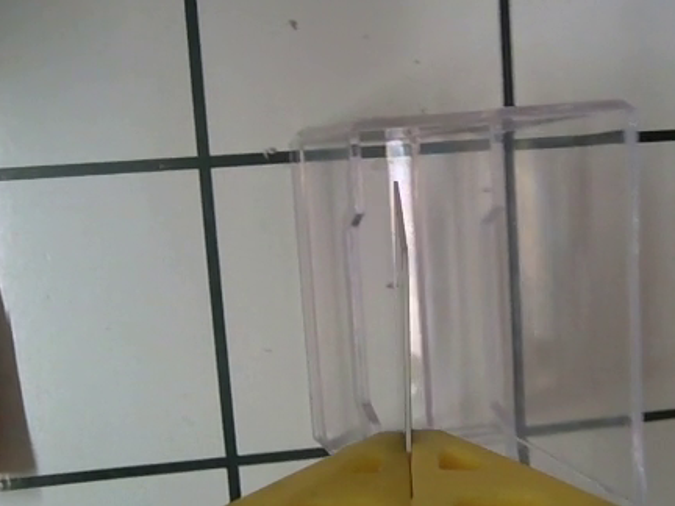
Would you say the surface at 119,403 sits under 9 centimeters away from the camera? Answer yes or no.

No

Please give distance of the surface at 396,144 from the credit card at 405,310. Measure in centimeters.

Around 5.3 centimeters

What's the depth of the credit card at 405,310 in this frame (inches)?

Around 7.8 inches

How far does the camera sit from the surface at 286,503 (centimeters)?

Around 7.1 centimeters

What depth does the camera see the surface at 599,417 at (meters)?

Around 0.212 meters

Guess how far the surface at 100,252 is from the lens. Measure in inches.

Around 8.0 inches

